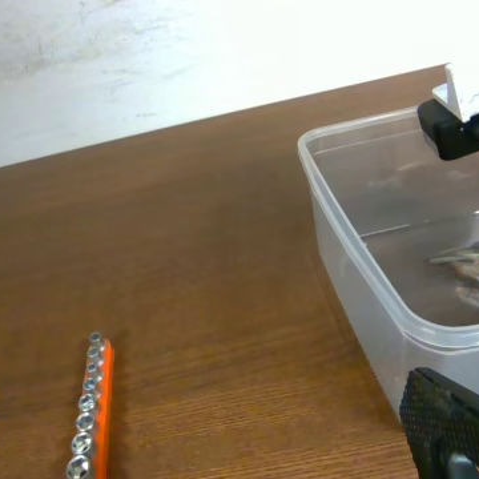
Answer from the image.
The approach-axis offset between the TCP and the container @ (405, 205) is 24.2 cm.
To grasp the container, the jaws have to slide right.
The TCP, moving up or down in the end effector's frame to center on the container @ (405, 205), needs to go 5.1 cm down.
